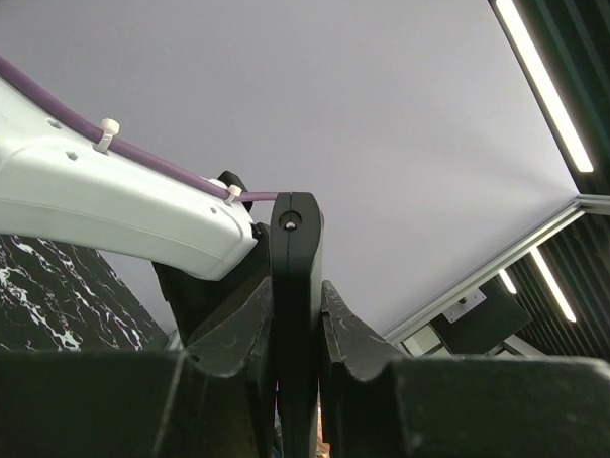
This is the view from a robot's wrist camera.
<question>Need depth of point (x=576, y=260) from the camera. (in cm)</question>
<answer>322.0 centimeters</answer>
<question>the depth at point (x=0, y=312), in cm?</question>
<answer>44.4 centimeters</answer>
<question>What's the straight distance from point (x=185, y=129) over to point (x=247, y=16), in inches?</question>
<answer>10.1 inches</answer>
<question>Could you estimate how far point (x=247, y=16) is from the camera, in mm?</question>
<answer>781 millimeters</answer>
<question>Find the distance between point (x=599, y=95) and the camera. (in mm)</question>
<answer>2047 millimeters</answer>
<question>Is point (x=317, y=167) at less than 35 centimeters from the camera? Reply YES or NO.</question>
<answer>NO</answer>
